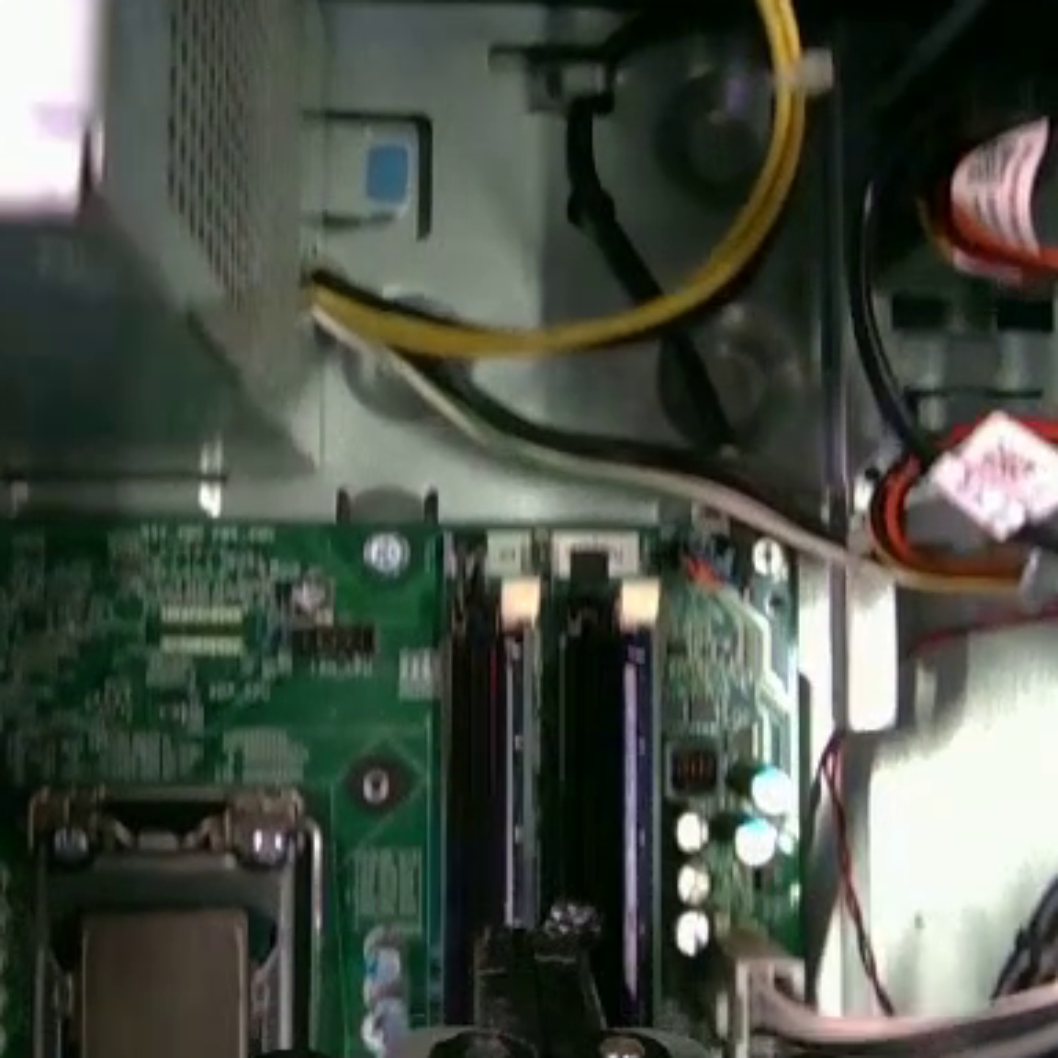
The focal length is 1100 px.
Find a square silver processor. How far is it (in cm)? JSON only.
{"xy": [166, 973], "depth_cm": 19.5}
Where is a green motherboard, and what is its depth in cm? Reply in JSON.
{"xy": [1, 827], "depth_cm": 20.1}
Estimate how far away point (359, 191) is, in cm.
22.0
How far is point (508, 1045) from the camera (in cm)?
10.4
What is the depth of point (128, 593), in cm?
20.4
